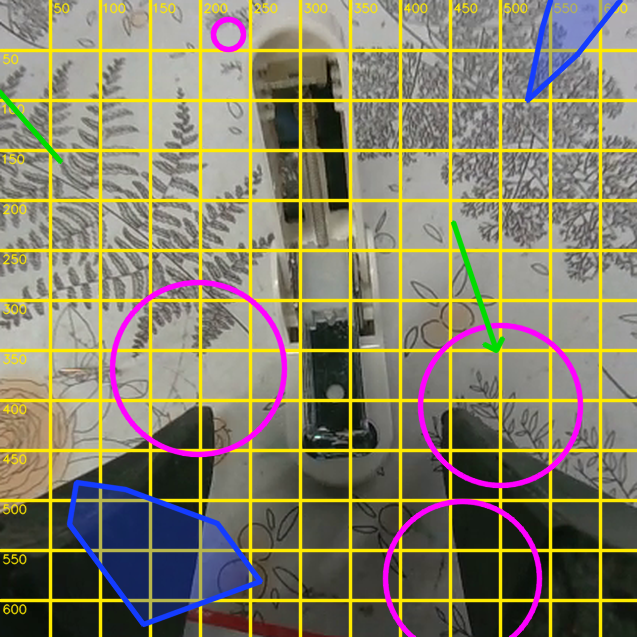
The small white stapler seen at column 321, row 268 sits 4cm from the gripper's fingertips.
